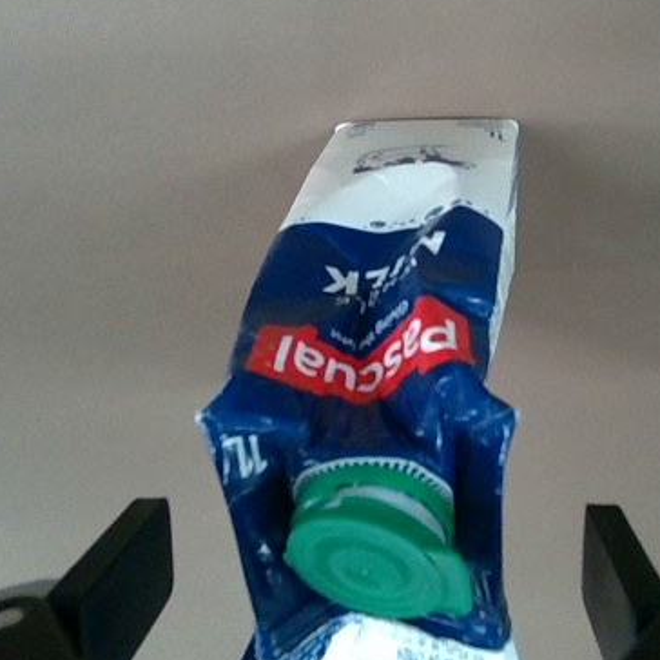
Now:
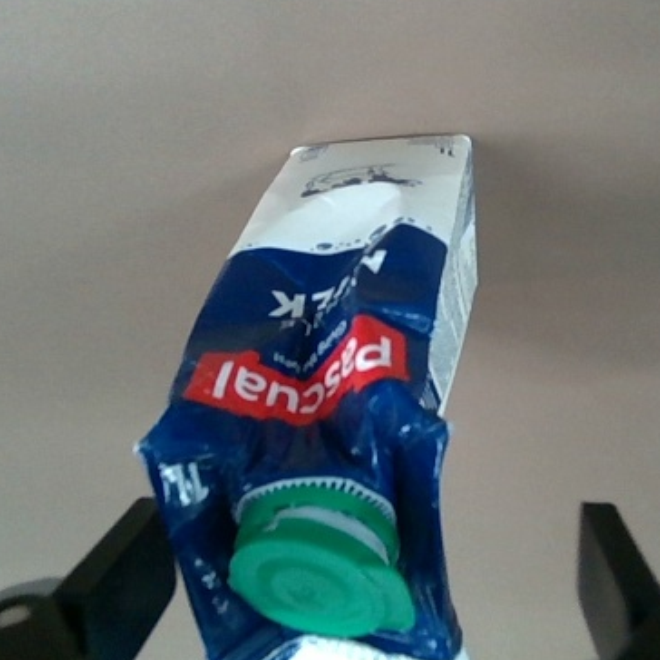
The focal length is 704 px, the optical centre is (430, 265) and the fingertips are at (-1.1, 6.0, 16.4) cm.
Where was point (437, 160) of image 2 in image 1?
[489, 144]
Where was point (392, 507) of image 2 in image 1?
[452, 492]
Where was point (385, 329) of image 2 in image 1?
[448, 311]
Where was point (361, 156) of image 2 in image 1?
[411, 136]
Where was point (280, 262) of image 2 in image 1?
[333, 237]
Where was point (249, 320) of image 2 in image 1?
[304, 294]
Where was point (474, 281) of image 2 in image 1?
[511, 269]
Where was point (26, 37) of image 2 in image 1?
out of view
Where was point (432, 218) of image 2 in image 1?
[488, 202]
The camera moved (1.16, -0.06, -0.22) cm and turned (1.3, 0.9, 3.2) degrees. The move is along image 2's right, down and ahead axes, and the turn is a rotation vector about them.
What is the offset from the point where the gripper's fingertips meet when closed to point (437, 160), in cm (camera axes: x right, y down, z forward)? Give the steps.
In image 1: (489, 144)
Lens distortion: small
Without the rotation = (489, 144) rotated by (-1.3, -0.9, -3.2) degrees = (471, 158)
Parallax in x = 471 - 437 = 34 px
Pixels from centre = 471 - 430 = 41 px
Depth = (focal length · move right - pixels from centre · move ahead) / parallax = (704 · 1.16 - 41 · (-0.22)) / 34 = (816.64 - (-9.02)) / 34 = 825.66 / 34 = 24.3 cm
Right of the camera = (x - centre x) · depth / focal length = (437 - 430) · 24.3 / 704 = 0.2 cm
Down from the camera = (y - centre y) · depth / focal length = (160 - 265) · 24.3 / 704 = -3.6 cm
Offset = (right, down, depth) - fingertips = (0.2, -3.6, 24.3) - (-1.1, 6.0, 16.4) = (1.3, -9.6, 7.9) cm
If I closed now, would that point be between the fingertips? no
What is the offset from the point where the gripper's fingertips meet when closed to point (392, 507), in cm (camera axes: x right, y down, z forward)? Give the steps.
In image 1: (452, 492)
Lens distortion: small
Without the rotation = (452, 492) rotated by (-1.3, -0.9, -3.2) degrees = (454, 508)
Parallax in x = 454 - 392 = 62 px
Pixels from centre = 454 - 430 = 24 px
Depth = (focal length · move right - pixels from centre · move ahead) / parallax = (704 · 1.16 - 24 · (-0.22)) / 62 = (816.64 - (-5.28)) / 62 = 821.92 / 62 = 13.3 cm
Right of the camera = (x - centre x) · depth / focal length = (392 - 430) · 13.3 / 704 = -0.7 cm
Down from the camera = (y - centre y) · depth / focal length = (507 - 265) · 13.3 / 704 = 4.6 cm
Offset = (right, down, depth) - fingertips = (-0.7, 4.6, 13.3) - (-1.1, 6.0, 16.4) = (0.4, -1.4, -3.1) cm
If I closed now, would that point be between the fingertips? maybe
